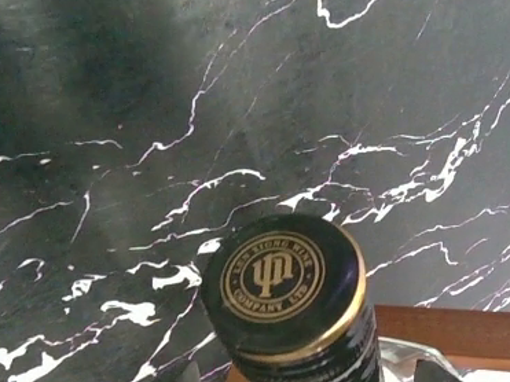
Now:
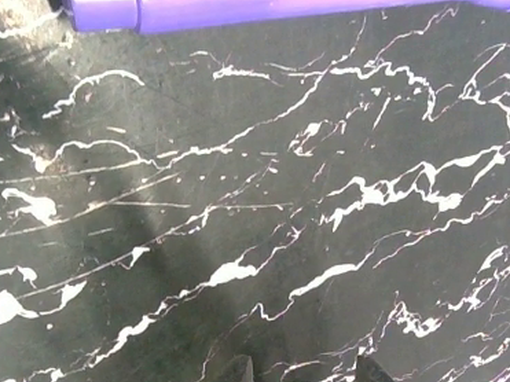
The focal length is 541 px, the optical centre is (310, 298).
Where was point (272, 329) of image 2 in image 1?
[333, 51]
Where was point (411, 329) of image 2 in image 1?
out of view
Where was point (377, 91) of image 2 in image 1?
out of view
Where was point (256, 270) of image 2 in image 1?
out of view
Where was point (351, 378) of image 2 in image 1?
[433, 194]
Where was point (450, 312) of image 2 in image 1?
out of view
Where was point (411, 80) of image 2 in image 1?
out of view
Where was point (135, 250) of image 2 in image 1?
out of view
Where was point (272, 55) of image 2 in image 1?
out of view
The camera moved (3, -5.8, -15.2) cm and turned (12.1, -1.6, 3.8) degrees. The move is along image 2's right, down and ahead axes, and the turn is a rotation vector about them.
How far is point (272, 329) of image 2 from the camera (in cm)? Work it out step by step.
Same point in image 1: (333, 51)
Lens distortion: small
With the camera's turn undone = (333, 51) rotated by (-12.1, 1.6, -3.8) degrees = (334, 177)
Parallax in y = 177 - 329 = -152 px
Pixels from centre = 177 - 298 = -121 px
Depth = (focal length * move down - pixels from centre * move ahead) / parallax = (541 * (-5.8) - (-121) * (-15.2)) / (-152) = (-3137.8 - 1839.2) / (-152) = -4977 / (-152) = 32.7 cm
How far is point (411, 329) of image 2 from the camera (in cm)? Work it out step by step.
Same point in image 1: out of view, so can't triangulate
Depth by eye ≈ 41.1 cm
